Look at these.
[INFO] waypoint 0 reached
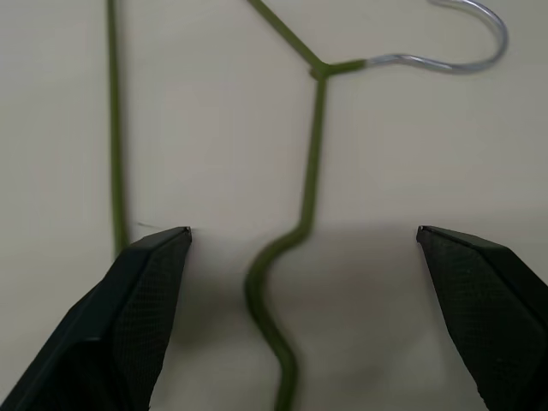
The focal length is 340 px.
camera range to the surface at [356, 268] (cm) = 9.9
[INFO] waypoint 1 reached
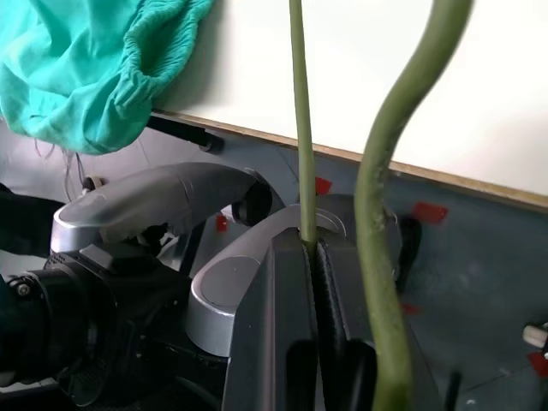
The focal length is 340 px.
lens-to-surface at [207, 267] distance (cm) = 27.6
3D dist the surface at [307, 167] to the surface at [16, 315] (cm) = 21.2
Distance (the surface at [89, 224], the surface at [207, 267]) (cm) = 16.4
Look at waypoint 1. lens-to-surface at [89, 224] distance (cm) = 35.5
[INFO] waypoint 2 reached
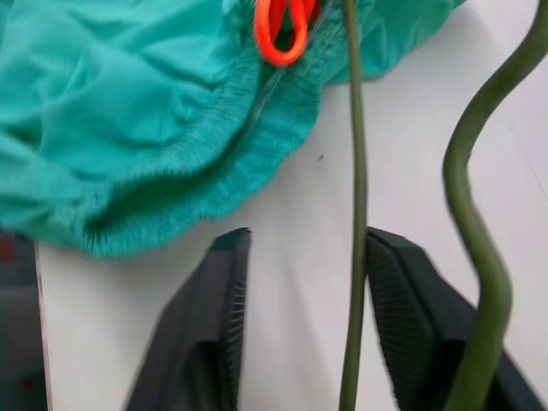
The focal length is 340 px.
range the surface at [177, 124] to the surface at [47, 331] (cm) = 10.3
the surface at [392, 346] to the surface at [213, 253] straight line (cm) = 4.5
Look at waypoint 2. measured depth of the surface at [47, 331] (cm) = 14.0
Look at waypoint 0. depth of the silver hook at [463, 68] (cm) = 12.9
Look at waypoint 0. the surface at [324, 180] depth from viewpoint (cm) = 10.9
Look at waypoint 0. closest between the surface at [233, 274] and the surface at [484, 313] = surface at [484, 313]
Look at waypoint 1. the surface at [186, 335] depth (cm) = 25.3
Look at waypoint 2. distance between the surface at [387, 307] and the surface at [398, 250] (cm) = 1.3
